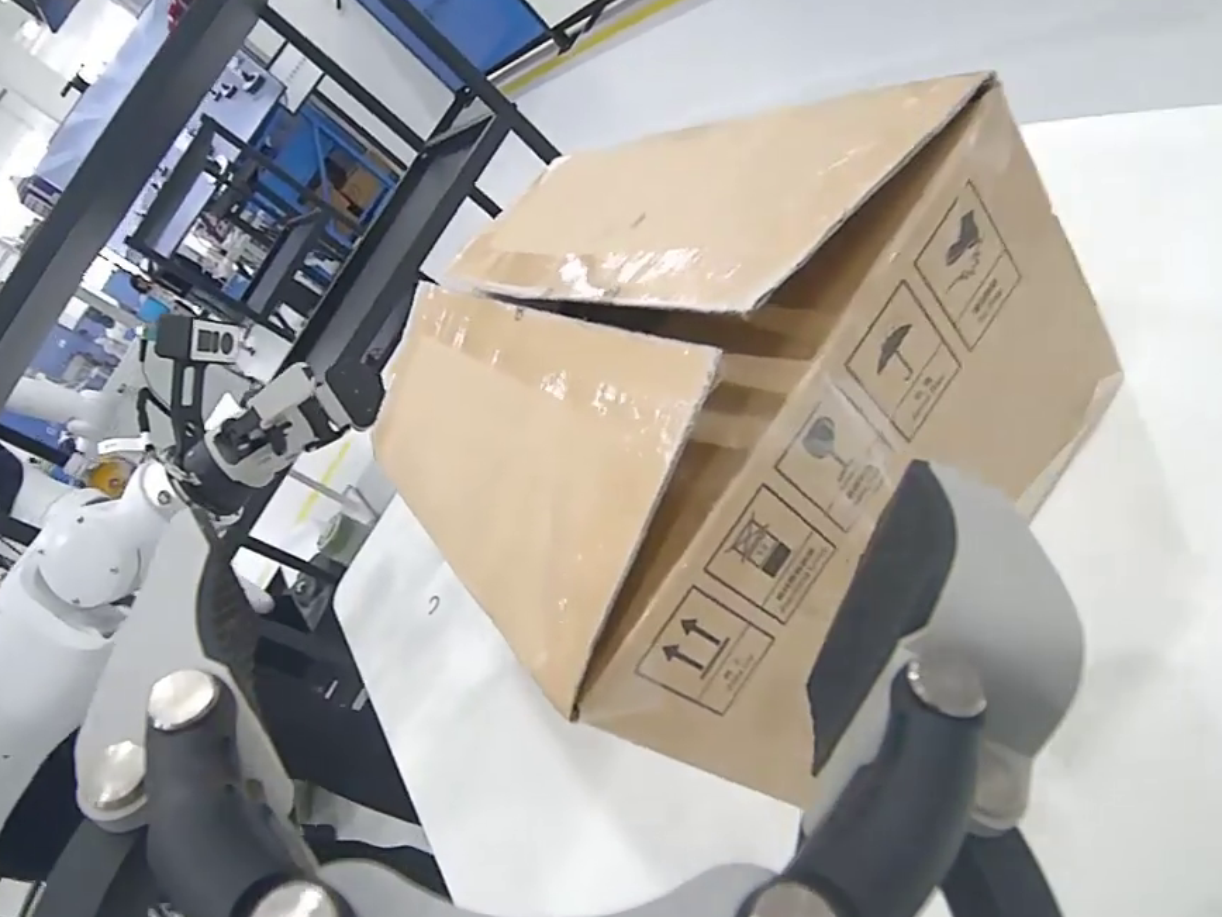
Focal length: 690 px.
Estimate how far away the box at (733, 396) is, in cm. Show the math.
Physical span ≈ 24.3 cm
Edge pixels: (523, 666), (985, 74)
Apparent span = √((985 − 523)² + (666 − 74)²) = 751 px
Depth = focal length × physical span ÷ apparent span = 690 × 24.3 ÷ 751 = 22.3 cm
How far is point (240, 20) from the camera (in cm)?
84.7
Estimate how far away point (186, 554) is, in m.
0.102
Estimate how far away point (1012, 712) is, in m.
0.076
